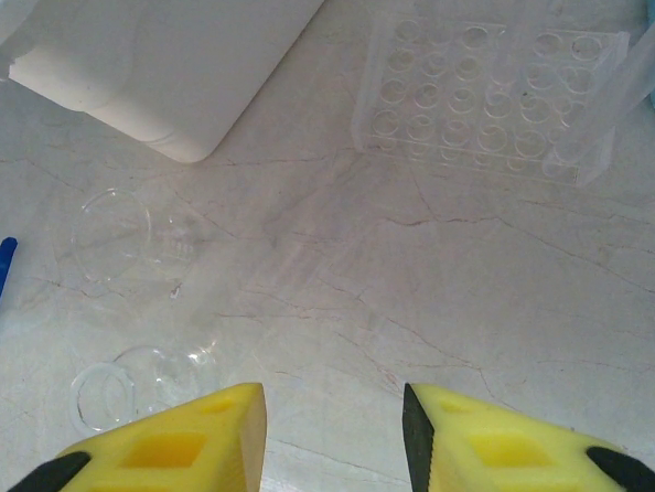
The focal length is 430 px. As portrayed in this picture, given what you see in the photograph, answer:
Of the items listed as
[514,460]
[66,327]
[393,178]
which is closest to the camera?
[514,460]

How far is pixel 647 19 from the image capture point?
25.3 cm

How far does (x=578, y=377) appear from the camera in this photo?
0.228 m

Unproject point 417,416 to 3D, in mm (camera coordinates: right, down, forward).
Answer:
(17, 32, 80)

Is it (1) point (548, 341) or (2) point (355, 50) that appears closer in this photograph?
(1) point (548, 341)

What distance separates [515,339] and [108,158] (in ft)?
0.957

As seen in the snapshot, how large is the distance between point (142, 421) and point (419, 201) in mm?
214

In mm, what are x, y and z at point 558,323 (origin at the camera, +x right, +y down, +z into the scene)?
(126, 42, 234)

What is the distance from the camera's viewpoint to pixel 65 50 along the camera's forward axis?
0.154 m

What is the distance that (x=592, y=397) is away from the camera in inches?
8.86

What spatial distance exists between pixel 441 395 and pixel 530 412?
18.1 centimetres

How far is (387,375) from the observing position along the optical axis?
247 mm

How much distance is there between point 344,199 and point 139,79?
0.130 metres

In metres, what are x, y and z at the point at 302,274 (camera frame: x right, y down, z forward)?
(-0.015, 0.017, 0.266)

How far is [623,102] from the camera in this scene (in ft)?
0.774

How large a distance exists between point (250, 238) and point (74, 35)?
0.148m

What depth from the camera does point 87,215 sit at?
302mm

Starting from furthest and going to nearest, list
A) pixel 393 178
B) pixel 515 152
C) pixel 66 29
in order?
1. pixel 393 178
2. pixel 515 152
3. pixel 66 29

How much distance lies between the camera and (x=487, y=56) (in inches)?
9.28

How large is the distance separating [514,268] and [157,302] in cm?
22.0

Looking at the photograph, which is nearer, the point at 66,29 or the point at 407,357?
the point at 66,29

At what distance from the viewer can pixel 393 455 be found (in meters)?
0.239

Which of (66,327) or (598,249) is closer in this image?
(598,249)
